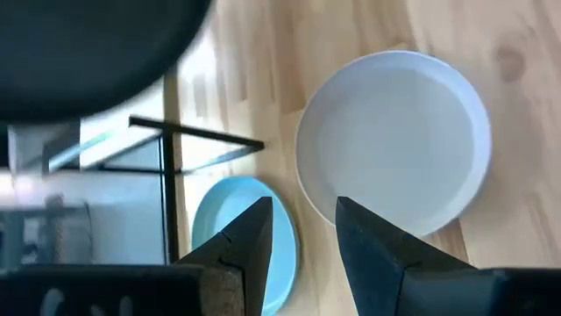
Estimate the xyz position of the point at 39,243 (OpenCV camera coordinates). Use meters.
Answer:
(-2.373, 0.810, 2.738)

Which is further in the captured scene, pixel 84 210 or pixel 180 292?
pixel 84 210

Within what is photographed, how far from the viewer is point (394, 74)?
0.292 m

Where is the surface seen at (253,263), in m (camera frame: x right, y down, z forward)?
(-0.006, 0.023, 0.064)

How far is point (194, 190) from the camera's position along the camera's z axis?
46.3cm

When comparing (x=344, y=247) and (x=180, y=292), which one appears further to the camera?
(x=344, y=247)

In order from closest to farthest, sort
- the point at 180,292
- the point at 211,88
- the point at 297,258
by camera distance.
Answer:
the point at 180,292 → the point at 297,258 → the point at 211,88

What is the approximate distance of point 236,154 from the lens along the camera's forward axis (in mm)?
416

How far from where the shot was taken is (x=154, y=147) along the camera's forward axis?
0.505 metres

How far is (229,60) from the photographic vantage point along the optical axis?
44.5cm

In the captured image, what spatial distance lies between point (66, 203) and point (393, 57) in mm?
3457

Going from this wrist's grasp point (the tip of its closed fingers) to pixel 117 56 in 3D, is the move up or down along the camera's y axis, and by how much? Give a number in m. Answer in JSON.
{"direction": "up", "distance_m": 0.077}

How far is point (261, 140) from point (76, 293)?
359mm

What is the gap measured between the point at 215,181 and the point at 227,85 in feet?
0.489

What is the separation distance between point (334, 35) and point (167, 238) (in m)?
0.398

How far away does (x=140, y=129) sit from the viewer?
28.9cm

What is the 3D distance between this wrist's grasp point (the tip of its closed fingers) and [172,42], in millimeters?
121

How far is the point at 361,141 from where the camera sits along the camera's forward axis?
30.7 cm

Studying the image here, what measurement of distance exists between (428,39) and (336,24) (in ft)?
0.360

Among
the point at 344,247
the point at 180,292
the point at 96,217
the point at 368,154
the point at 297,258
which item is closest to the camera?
the point at 180,292

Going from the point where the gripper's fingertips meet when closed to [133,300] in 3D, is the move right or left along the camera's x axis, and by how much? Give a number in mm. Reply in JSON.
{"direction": "left", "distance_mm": 28}

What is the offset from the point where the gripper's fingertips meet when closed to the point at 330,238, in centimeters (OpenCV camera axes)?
(4.3, 6.8, 20.8)

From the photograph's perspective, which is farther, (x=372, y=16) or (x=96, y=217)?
(x=96, y=217)

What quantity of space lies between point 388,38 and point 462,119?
0.115m

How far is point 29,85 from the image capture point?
15.3cm

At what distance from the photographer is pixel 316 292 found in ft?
1.051

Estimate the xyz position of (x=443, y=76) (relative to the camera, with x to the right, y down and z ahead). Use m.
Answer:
(0.147, -0.077, 0.258)
